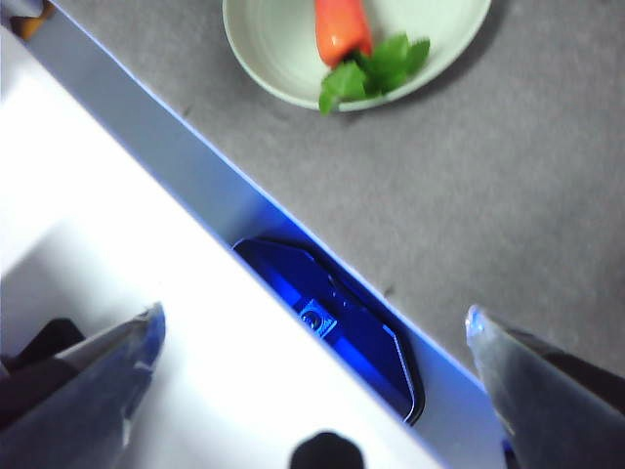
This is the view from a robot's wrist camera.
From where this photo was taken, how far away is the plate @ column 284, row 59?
Around 345 millimetres.
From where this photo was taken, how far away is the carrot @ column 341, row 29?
Around 297 millimetres.
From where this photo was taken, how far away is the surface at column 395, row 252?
Around 303 millimetres.
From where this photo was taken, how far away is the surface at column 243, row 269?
Around 327 millimetres.
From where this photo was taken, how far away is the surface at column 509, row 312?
Around 281 millimetres.
